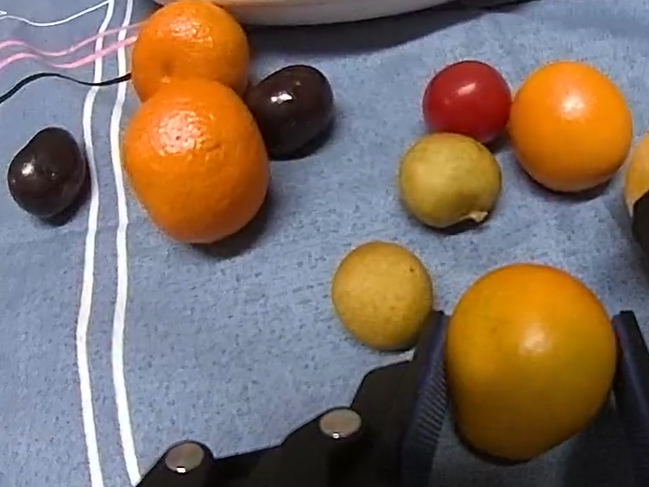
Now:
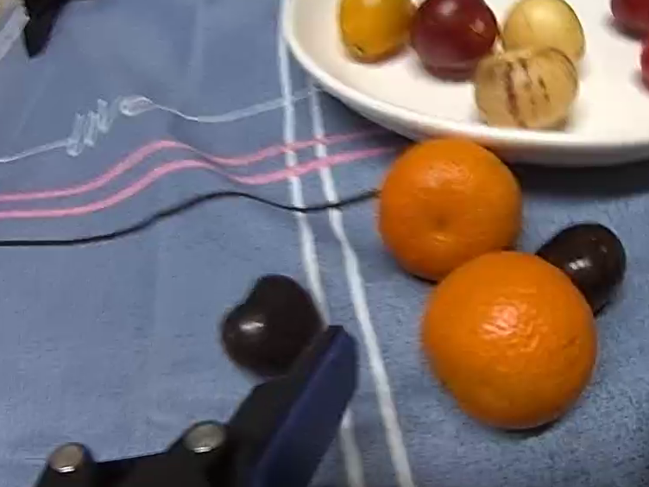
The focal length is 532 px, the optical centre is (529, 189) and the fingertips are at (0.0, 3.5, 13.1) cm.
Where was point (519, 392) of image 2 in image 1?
[173, 193]
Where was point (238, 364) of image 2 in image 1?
[27, 211]
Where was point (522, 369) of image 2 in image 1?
[171, 170]
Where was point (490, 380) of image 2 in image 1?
[151, 182]
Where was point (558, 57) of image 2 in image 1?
out of view
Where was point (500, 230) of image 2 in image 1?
[215, 71]
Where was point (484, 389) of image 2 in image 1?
[150, 193]
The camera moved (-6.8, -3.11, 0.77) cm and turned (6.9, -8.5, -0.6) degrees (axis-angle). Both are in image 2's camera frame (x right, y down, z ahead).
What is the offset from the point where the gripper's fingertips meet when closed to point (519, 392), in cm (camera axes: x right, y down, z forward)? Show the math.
In image 1: (173, 193)
Lens distortion: too large to triangulate
Depth: about 11.3 cm
Right of the camera: about -0.2 cm
Down from the camera: about 4.6 cm
Offset = (right, down, depth) - fingertips = (-0.2, 4.6, 11.3) - (0.0, 3.5, 13.1) = (-0.2, 1.1, -1.8) cm
Would the fingertips close on that exact spot? yes
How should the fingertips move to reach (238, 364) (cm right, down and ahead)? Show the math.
In image 1: (27, 211)
Lens distortion: too large to triangulate
Depth: about 12.7 cm
Right of the camera: about -8.2 cm
Down from the camera: about 4.9 cm
Offset = (right, down, depth) - fingertips = (-8.2, 4.9, 12.7) - (0.0, 3.5, 13.1) = (-8.2, 1.4, -0.4) cm
Would the fingertips close on that exact spot? no
